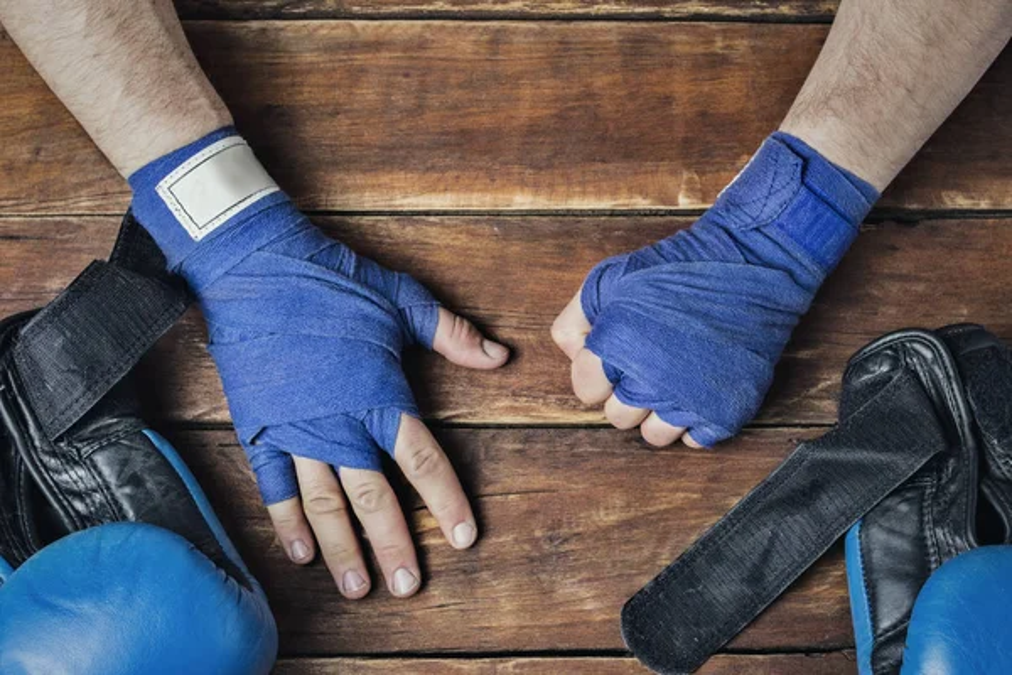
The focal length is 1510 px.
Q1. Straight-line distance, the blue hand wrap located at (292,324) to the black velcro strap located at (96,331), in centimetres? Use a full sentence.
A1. The direct distance between the blue hand wrap located at (292,324) and the black velcro strap located at (96,331) works out to 9.4 cm.

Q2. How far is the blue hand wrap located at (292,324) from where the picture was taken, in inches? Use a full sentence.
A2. The range from the camera to the blue hand wrap located at (292,324) is 29.5 in.

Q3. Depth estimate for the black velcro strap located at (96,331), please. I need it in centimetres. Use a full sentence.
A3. The distance between the lens and the black velcro strap located at (96,331) is 73.4 cm.

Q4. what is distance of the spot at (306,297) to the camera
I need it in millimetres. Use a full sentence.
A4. Looking through the camera, the spot at (306,297) is about 757 mm away.

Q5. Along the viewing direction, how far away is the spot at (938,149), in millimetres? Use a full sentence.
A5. The estimated depth of the spot at (938,149) from the camera is 830 mm.

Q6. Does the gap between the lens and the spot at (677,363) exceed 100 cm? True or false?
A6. false

